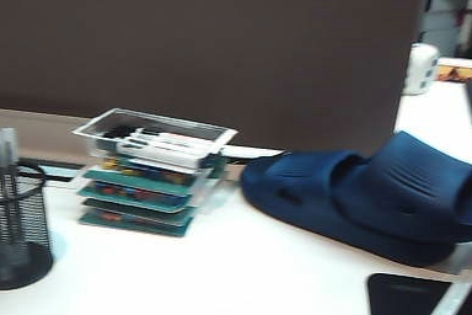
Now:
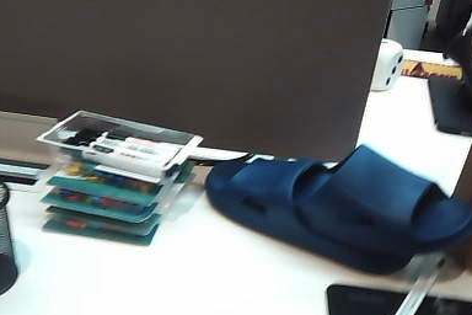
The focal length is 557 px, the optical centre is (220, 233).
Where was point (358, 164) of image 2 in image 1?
[396, 149]
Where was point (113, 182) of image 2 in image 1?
[148, 175]
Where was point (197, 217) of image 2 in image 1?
[231, 212]
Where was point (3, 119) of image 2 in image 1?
[40, 120]
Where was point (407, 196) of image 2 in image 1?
[450, 179]
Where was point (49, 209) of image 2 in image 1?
[86, 202]
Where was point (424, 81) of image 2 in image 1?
[461, 85]
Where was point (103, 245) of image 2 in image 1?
[138, 237]
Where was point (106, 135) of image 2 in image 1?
[140, 131]
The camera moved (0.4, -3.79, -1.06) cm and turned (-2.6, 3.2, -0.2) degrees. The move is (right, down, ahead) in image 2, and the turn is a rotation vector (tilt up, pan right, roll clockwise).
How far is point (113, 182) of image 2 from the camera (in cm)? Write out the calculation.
In image 1: (148, 175)
Lens distortion: small
With the camera's turn undone = (148, 175) rotated by (2.6, -3.2, 0.2) degrees = (116, 148)
Shift in y = 148 - 182 = -34 px
Pixels from centre = 148 - 233 = -85 px
Depth = (focal length * move down - pixels from centre * move ahead) / shift = (557 * (-3.79) - (-85) * (-1.06)) / (-34) = (-2111.03 - 90.1) / (-34) = -2201.13 / (-34) = 64.7 cm
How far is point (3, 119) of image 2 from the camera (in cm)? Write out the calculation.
In image 1: (40, 120)
Lens distortion: small
With the camera's turn undone = (40, 120) rotated by (2.6, -3.2, 0.2) degrees = (3, 90)
Shift in y = 90 - 119 = -29 px
Pixels from centre = 90 - 233 = -143 px
Depth = (focal length * move down - pixels from centre * move ahead) / shift = (557 * (-3.79) - (-143) * (-1.06)) / (-29) = (-2111.03 - 151.58) / (-29) = -2262.61 / (-29) = 78.0 cm
